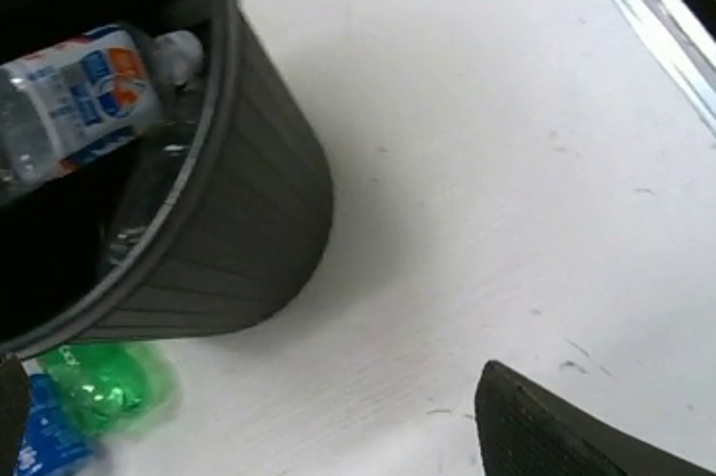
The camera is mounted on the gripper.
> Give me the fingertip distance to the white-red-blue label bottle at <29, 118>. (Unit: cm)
28.1 centimetres
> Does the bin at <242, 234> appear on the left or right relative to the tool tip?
left
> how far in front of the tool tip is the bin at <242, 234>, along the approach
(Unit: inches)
6.2 inches
